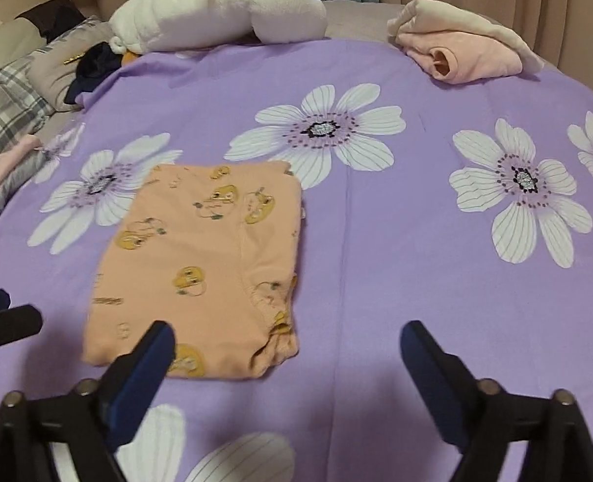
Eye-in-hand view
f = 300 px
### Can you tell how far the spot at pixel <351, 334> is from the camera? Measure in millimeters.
212 mm

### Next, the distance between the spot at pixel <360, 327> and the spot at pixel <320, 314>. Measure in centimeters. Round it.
3 cm

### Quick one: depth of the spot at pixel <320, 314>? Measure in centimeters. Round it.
23 cm

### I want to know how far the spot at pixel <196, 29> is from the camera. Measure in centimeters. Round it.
47 cm

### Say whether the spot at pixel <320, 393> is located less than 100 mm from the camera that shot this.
No

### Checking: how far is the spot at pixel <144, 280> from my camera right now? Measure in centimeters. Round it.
22 cm

